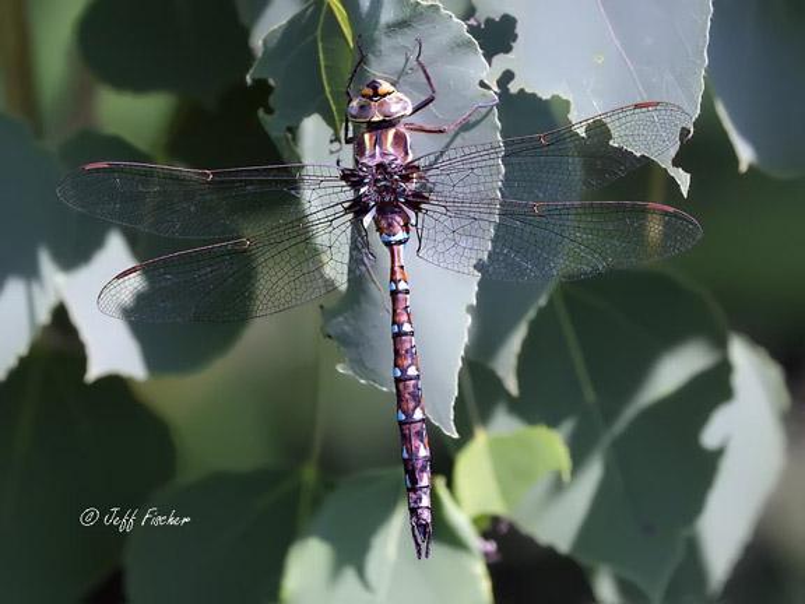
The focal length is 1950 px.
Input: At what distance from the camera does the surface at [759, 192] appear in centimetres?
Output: 38.0 centimeters, roughly.
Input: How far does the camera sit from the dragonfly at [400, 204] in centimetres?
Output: Depth: 29.5 centimeters.
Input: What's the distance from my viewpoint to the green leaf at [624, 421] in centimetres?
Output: It's about 31.3 centimeters away.
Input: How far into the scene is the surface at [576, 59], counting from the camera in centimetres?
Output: Maybe 26.0 centimeters.
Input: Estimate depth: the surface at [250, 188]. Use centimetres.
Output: It's 28.7 centimeters away.
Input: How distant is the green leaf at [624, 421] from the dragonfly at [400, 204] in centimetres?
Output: Approximately 5.3 centimeters.
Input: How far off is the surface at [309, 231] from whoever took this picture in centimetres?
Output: Somewhere near 28.7 centimeters.
